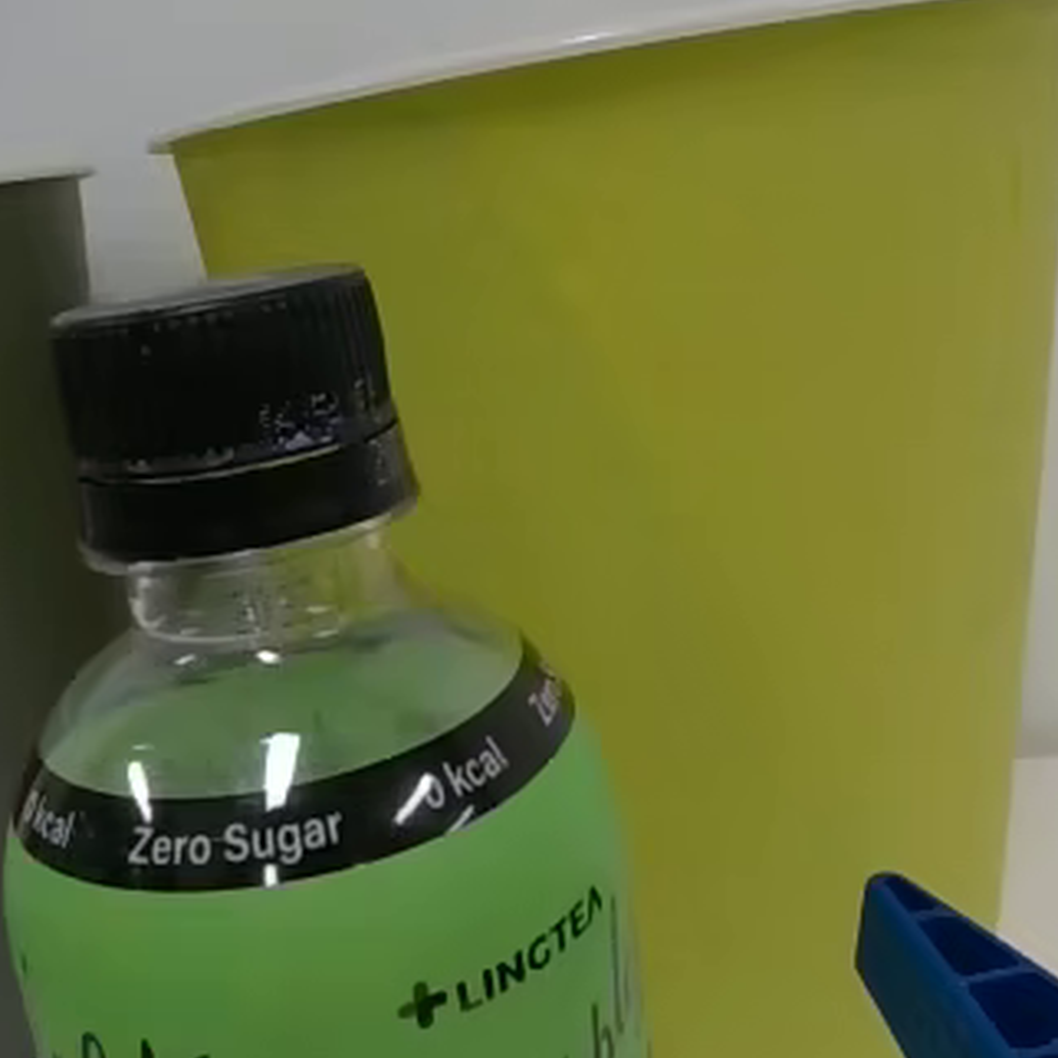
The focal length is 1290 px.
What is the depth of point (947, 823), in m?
0.276
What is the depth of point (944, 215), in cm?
22.3
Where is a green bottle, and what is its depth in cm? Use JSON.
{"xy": [326, 967], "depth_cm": 10.3}
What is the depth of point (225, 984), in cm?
10.3
